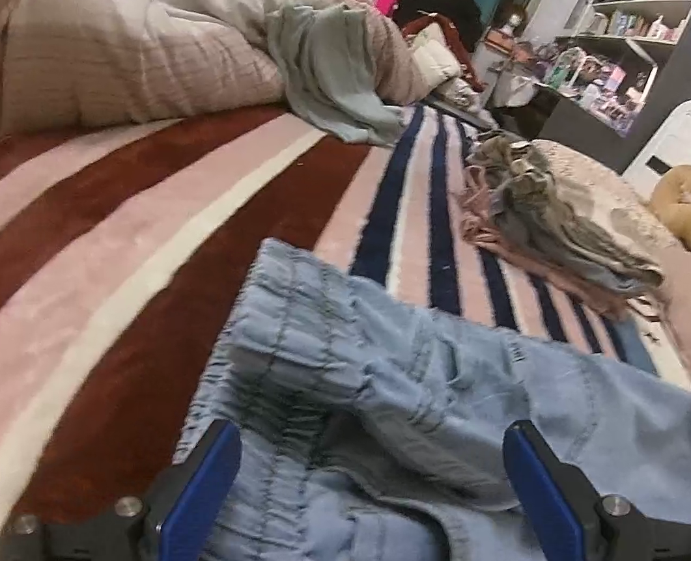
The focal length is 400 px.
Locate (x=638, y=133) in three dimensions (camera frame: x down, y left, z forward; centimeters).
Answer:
(-63.1, -116.0, 121.4)

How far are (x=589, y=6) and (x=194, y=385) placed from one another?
3.04m

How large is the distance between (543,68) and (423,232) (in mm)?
2612

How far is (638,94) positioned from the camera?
1.52 meters

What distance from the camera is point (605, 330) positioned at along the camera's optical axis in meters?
0.43

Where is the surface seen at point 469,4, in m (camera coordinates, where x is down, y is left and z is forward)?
(-1.493, -0.621, 1.678)

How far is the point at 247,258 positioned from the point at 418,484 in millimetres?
188

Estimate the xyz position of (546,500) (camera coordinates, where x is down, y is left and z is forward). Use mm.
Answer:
(49, -45, 72)

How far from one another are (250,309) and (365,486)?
0.09 m

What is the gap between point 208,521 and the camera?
7.8 centimetres

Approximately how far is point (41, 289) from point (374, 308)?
19.3 cm

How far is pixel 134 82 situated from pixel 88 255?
21.6cm

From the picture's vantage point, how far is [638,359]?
40.5 cm

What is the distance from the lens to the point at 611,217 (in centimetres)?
48.0

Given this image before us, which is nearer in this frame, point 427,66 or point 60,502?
point 60,502

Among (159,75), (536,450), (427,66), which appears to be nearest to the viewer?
(536,450)

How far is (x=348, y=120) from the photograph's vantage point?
608 mm

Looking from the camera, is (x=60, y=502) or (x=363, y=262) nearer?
(x=60, y=502)

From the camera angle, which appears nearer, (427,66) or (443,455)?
(443,455)

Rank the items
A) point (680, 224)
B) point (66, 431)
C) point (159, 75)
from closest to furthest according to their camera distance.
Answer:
point (66, 431) → point (159, 75) → point (680, 224)

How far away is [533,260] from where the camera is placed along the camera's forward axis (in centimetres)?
46.4

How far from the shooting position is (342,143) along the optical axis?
0.58m

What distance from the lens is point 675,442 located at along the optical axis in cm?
21.0
